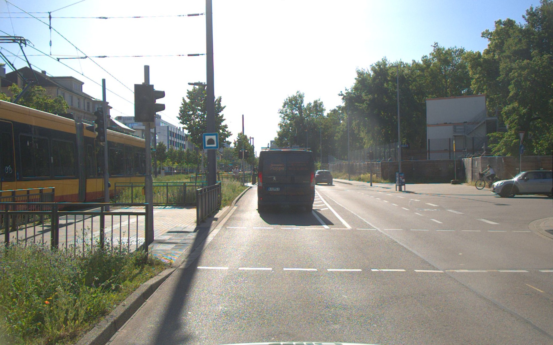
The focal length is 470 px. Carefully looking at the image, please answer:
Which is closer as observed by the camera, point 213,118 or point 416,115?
point 213,118

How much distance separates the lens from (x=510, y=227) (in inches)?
514

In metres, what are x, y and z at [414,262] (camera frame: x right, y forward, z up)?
(2.30, 8.04, -1.53)

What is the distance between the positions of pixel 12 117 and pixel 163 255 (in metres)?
7.60

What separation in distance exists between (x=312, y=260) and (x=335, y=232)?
3.60 meters

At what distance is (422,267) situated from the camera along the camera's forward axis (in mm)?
7667

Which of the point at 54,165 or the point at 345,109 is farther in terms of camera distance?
the point at 345,109

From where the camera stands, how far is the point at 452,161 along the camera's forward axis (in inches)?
1722

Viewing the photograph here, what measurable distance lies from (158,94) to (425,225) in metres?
8.07

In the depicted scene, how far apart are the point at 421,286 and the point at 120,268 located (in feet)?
13.2

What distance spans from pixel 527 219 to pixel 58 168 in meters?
15.9

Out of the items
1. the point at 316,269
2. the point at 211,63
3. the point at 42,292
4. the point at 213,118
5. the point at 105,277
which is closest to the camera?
the point at 42,292

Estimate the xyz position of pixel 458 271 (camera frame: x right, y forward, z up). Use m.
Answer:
(2.79, 7.33, -1.53)

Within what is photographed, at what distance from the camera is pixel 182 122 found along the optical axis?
27522 millimetres

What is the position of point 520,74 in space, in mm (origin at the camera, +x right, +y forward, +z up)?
(15817, 30732, 5984)

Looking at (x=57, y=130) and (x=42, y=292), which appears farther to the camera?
(x=57, y=130)

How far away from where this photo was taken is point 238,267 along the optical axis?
755cm

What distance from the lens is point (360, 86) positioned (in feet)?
238

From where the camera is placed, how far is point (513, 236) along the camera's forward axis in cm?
1139

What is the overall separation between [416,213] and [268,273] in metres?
10.8

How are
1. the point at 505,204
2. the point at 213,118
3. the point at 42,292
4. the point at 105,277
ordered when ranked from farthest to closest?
the point at 213,118
the point at 505,204
the point at 105,277
the point at 42,292

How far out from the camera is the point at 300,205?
15703 mm

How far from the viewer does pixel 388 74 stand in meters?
69.5
